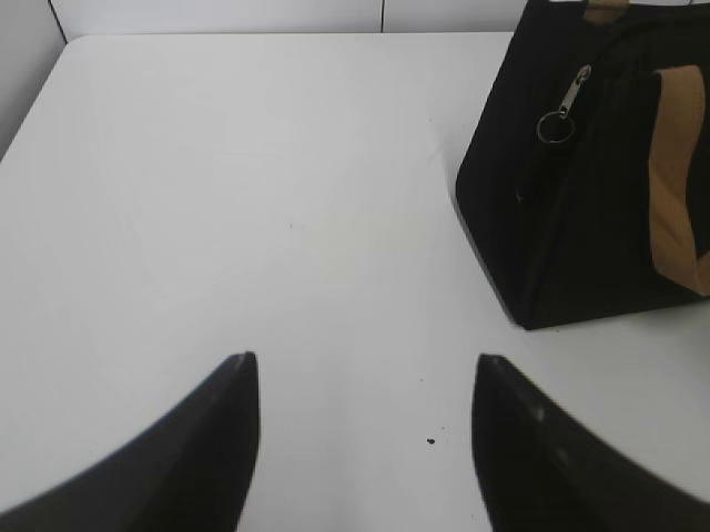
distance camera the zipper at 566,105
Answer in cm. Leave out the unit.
34.0
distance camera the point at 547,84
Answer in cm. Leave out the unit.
35.5
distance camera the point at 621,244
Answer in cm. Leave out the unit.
37.0
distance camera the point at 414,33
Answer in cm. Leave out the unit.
70.7
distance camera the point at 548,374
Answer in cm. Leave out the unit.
38.6
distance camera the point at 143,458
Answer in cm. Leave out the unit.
7.7
